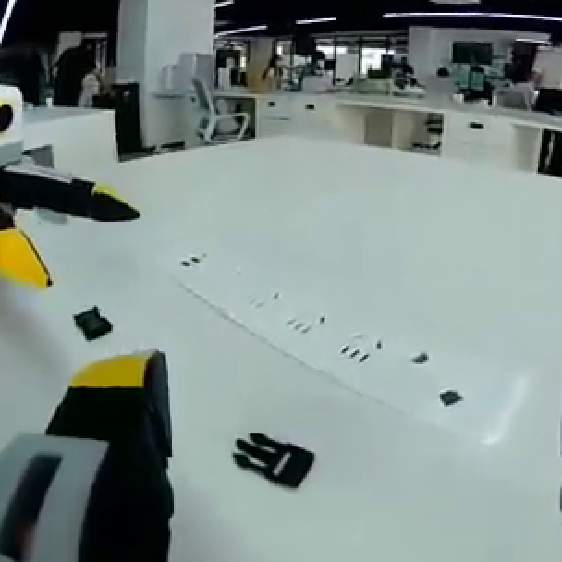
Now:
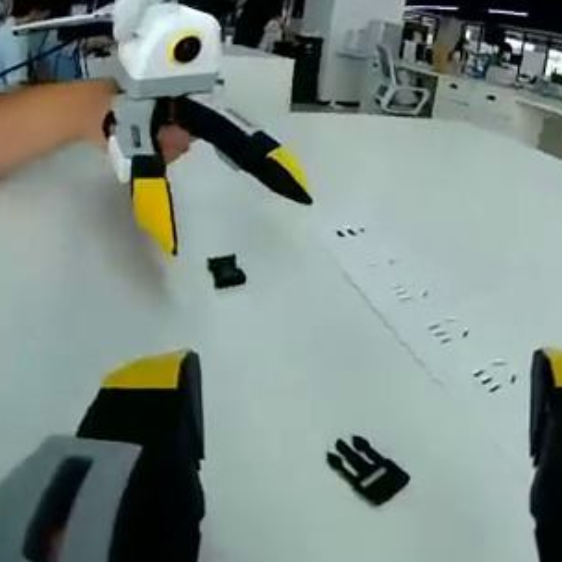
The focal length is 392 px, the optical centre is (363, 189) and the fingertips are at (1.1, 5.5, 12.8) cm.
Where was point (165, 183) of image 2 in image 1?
[19, 231]
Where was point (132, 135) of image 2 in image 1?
out of view
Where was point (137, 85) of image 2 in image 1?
out of view
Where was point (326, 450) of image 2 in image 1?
[231, 452]
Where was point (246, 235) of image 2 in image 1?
[100, 286]
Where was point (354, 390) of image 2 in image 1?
[236, 394]
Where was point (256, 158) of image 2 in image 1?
[82, 201]
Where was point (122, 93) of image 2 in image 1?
out of view
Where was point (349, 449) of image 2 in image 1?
[250, 446]
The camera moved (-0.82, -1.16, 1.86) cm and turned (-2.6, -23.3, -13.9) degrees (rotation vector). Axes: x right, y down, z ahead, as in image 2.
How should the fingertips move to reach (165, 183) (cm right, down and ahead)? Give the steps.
Same point in image 1: (19, 231)
Lens distortion: too large to triangulate
Depth ≈ 22.2 cm
Right of the camera ≈ -12.3 cm
Down from the camera ≈ -0.4 cm
Offset = (right, down, depth) - fingertips = (-12.3, -0.4, 22.2) - (1.1, 5.5, 12.8) = (-13.4, -5.9, 9.4) cm
Between the fingers? no
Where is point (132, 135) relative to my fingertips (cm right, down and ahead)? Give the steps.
Same point in image 1: out of view, so can't triangulate
Depth ≈ 24.4 cm
Right of the camera ≈ -16.6 cm
Down from the camera ≈ -3.9 cm
Offset = (right, down, depth) - fingertips = (-16.6, -3.9, 24.4) - (1.1, 5.5, 12.8) = (-17.7, -9.4, 11.6) cm
Between the fingers? no
